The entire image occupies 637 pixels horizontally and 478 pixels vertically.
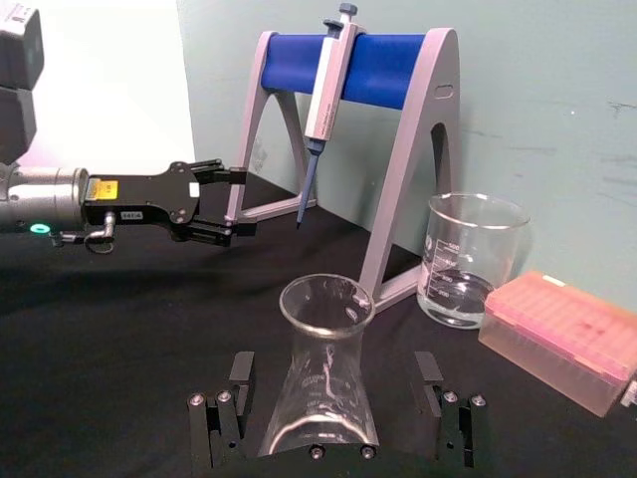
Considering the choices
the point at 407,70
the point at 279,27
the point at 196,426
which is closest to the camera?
the point at 196,426

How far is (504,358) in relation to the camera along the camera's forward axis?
0.363 meters

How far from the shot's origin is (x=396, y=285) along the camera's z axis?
0.447 m

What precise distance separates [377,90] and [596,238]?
0.253 m

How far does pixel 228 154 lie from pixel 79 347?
0.650m

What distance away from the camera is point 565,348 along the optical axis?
12.45 inches

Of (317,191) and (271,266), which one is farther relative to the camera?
(317,191)

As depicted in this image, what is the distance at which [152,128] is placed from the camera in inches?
39.93

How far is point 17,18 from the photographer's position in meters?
0.236

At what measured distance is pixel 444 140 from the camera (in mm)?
395

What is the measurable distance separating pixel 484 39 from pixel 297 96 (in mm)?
335

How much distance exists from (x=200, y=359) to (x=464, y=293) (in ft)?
0.842

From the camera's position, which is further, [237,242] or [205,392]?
[237,242]

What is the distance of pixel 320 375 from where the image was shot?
185 millimetres

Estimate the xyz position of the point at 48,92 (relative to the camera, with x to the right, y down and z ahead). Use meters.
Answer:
(-0.590, -0.325, 0.856)

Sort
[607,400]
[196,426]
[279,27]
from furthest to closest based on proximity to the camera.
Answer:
[279,27] > [607,400] > [196,426]

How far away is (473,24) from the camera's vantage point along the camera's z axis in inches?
15.84

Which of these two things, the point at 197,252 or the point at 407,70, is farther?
the point at 197,252

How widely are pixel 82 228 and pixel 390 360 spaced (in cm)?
30.0

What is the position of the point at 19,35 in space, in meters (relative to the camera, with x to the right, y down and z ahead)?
(-0.178, -0.122, 0.233)

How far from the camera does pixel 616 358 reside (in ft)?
0.970

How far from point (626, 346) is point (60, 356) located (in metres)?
0.476

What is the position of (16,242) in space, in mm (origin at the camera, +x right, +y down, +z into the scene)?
(-420, 5, 544)
